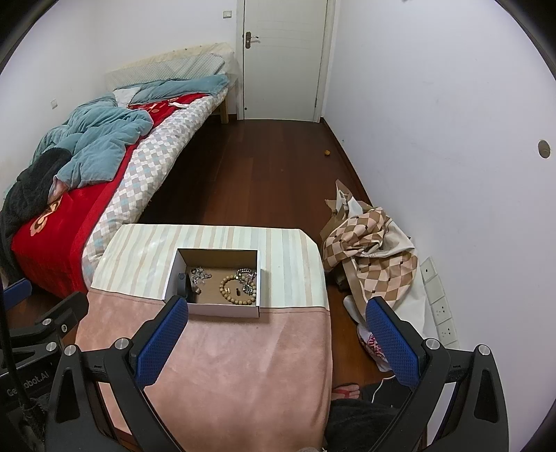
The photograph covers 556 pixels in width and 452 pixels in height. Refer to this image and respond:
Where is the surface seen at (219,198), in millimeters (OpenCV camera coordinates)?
(-355, -234, 1282)

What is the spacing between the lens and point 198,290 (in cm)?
42.9

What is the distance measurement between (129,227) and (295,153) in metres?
1.45

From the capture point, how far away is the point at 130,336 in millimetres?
347

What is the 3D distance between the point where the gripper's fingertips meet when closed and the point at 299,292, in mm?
332

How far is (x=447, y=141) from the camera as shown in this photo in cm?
53.4

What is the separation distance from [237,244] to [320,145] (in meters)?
1.63

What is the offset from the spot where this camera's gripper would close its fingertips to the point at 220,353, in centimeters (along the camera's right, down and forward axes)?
(-10.9, 18.7, 22.7)

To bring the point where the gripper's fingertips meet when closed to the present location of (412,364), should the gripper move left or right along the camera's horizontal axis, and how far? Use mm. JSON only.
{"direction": "right", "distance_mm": 52}

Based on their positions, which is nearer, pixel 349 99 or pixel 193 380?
pixel 193 380

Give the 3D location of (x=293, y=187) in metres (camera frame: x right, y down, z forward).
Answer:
(0.111, -0.323, 1.390)

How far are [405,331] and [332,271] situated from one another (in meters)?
0.84

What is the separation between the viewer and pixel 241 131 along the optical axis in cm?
194.0

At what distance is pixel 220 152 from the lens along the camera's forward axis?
1.65m

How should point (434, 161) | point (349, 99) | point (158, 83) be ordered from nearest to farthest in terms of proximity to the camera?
point (434, 161), point (349, 99), point (158, 83)

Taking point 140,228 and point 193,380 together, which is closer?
point 193,380

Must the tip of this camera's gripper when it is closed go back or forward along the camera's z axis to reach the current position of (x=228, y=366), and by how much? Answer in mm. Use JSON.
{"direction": "forward", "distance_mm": 212}

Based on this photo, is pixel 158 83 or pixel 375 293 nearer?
pixel 375 293

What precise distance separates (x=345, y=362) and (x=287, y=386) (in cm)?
52.8

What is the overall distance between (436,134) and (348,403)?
36.86 inches

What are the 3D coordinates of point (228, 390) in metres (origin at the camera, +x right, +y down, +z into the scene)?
(-0.088, 0.282, 0.310)

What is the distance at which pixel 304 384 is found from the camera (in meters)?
0.33

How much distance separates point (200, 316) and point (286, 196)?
1043 millimetres

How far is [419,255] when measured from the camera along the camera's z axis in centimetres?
75.7

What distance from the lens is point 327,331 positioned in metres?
0.41

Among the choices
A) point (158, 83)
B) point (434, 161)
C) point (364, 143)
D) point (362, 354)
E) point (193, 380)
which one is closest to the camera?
point (193, 380)

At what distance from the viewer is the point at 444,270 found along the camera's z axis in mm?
597
